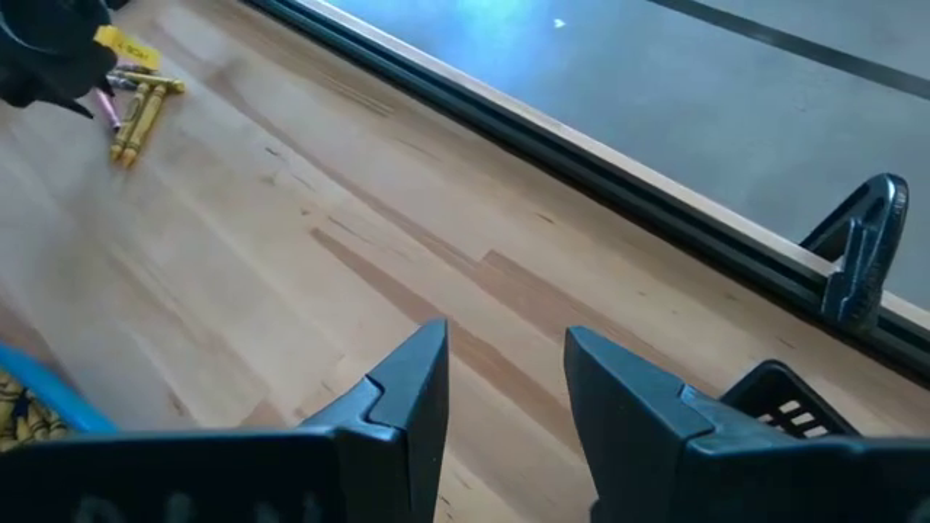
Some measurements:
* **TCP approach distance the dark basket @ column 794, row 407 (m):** 0.08
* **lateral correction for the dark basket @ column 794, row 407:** right
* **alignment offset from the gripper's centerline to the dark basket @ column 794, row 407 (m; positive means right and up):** 0.14, -0.08
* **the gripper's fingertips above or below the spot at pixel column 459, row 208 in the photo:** below
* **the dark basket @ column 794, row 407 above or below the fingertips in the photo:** below
